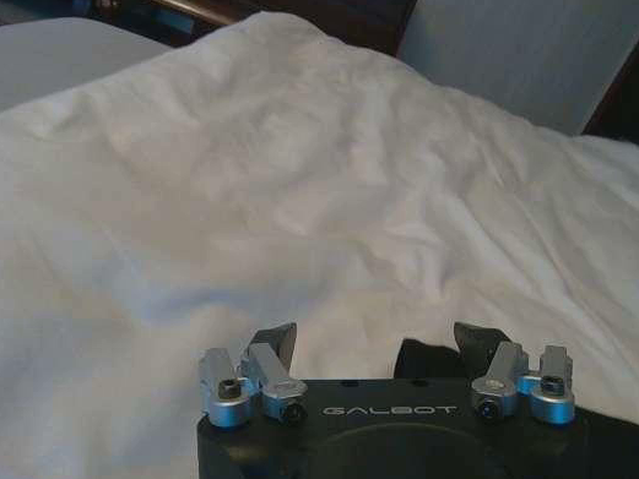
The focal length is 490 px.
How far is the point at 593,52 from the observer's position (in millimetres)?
3174

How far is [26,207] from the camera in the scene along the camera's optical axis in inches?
8.97

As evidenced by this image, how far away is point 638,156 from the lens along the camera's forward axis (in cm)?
130.5

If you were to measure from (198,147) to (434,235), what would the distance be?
0.21 meters

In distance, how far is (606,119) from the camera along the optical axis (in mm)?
3233

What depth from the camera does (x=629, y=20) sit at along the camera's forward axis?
3.06 m

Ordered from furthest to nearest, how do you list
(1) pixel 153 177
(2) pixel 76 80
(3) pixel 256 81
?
(2) pixel 76 80
(3) pixel 256 81
(1) pixel 153 177

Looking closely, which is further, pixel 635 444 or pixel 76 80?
pixel 76 80

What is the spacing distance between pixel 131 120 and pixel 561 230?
0.49 m

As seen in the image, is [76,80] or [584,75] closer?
[76,80]

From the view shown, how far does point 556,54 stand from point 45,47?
3224 millimetres

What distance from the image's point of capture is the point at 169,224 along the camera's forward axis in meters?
0.28

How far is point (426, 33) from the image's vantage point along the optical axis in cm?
318.7

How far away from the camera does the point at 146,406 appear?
0.611 ft

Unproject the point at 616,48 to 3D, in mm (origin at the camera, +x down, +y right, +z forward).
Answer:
(-1320, 2045, 3152)

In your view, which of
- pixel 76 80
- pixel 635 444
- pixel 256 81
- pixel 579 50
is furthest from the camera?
pixel 579 50

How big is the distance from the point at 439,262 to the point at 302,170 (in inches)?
6.12

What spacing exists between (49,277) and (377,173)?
361 millimetres

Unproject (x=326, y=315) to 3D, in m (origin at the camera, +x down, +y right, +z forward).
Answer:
(0.044, 0.005, 0.283)

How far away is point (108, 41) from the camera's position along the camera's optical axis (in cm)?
119.3

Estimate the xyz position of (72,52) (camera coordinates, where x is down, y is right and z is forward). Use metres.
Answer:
(-0.396, -0.518, 1.034)

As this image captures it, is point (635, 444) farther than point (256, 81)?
No

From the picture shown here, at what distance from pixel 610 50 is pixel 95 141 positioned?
3.77 metres
